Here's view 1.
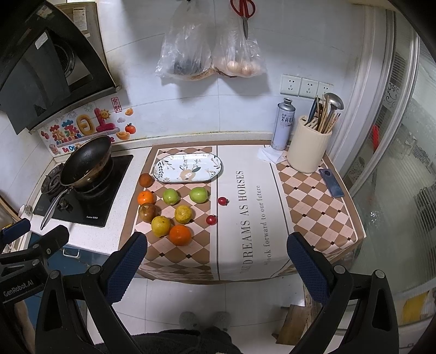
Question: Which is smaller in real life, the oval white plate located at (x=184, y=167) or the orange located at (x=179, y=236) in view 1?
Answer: orange

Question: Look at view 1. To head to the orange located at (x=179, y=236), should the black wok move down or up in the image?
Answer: down

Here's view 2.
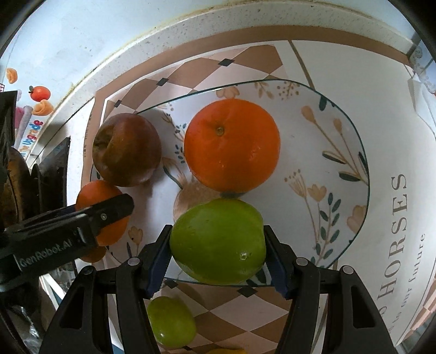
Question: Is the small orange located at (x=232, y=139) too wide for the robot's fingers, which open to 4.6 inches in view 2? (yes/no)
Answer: No.

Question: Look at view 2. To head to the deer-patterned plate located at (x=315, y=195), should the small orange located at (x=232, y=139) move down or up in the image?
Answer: down

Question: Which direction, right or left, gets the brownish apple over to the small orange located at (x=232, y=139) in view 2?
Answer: right

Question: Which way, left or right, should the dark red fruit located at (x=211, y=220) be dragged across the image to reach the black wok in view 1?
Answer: left

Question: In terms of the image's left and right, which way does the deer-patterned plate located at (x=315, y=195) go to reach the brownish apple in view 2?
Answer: left

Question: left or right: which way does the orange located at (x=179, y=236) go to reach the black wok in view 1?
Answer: left

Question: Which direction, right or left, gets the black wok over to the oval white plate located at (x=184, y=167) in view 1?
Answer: right

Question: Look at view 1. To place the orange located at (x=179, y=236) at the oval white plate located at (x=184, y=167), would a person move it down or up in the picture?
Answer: up

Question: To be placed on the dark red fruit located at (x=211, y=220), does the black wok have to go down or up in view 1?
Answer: down

